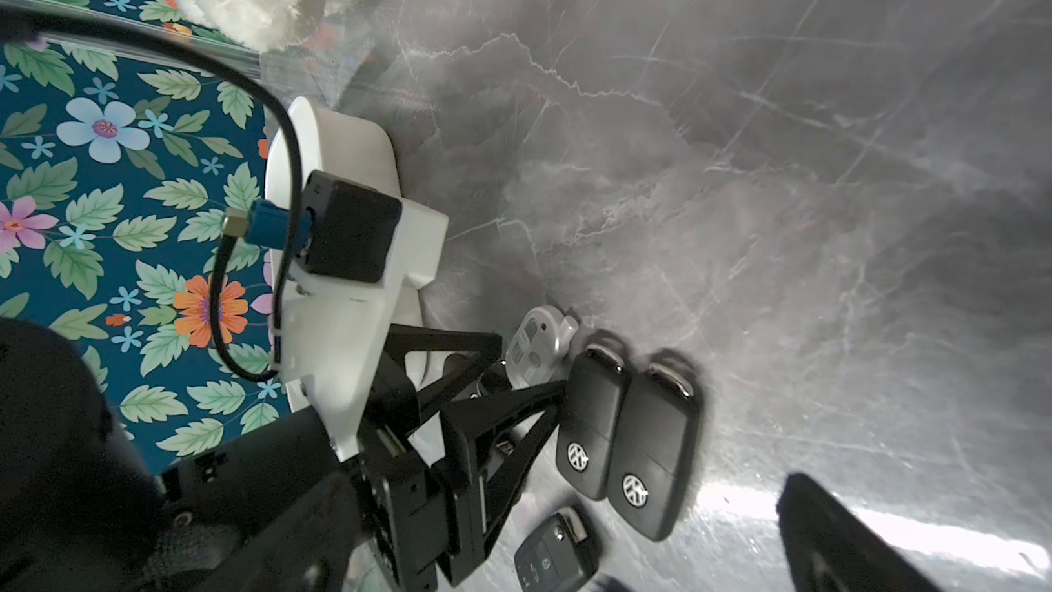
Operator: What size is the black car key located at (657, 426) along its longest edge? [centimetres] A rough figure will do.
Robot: 7 centimetres.
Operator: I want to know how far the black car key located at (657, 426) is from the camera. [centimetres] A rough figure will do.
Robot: 18 centimetres.
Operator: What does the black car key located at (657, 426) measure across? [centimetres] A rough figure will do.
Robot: 3 centimetres.
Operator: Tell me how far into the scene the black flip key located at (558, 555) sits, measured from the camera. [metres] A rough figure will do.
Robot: 0.22 metres.
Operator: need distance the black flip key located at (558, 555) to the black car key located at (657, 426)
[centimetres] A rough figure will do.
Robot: 10 centimetres.
